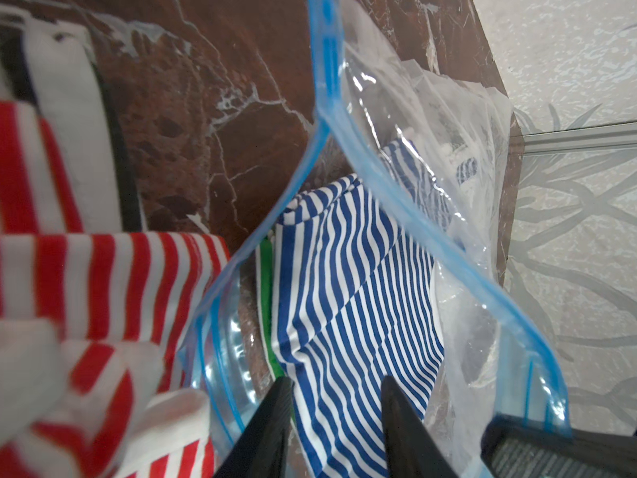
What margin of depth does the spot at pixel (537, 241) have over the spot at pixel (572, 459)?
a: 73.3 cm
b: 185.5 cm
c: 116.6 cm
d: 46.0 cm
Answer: d
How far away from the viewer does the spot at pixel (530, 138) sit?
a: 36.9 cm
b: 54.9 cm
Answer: b
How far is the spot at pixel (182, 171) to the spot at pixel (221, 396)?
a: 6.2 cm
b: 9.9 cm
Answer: b
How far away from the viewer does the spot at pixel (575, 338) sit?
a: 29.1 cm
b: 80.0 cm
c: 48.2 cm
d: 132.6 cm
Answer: c
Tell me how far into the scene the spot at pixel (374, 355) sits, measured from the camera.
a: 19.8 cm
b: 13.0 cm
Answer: a
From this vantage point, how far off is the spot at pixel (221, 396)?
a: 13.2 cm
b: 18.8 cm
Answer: a
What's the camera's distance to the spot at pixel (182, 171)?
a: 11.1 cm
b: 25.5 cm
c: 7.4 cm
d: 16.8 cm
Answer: a
